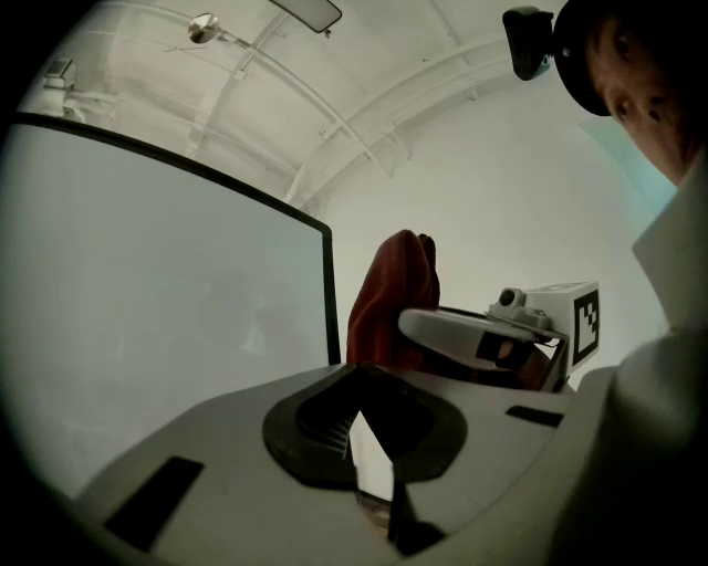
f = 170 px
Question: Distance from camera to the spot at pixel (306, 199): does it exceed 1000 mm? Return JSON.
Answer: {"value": true}

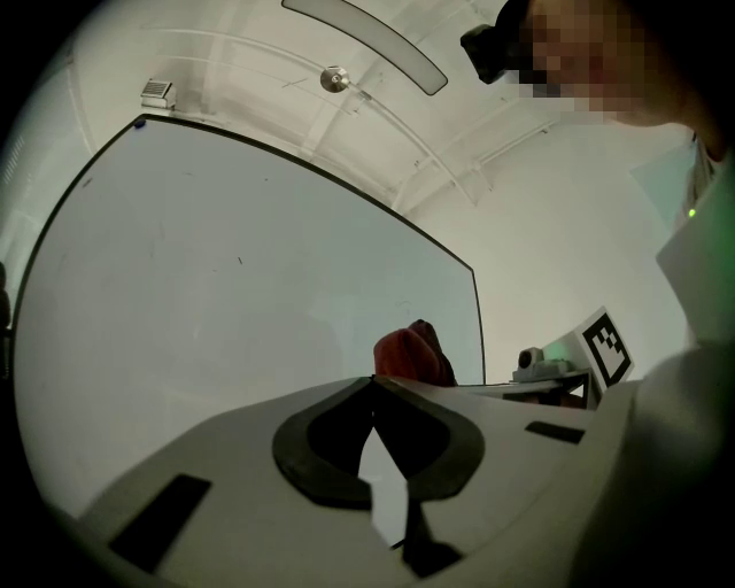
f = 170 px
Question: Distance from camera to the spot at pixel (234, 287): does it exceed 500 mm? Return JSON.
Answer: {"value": false}

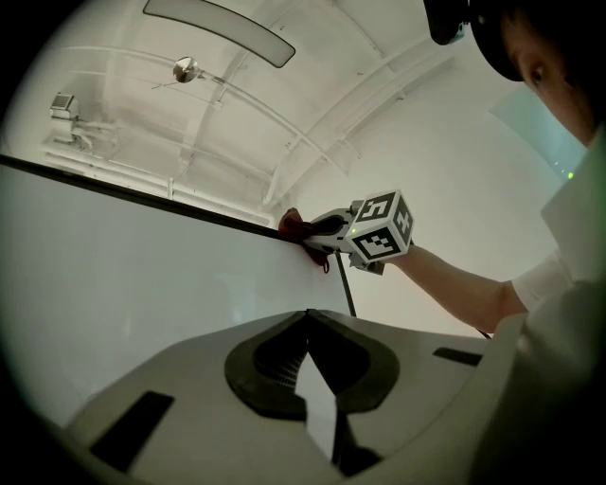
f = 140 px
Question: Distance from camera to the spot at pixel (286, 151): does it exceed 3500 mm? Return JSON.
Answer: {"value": false}

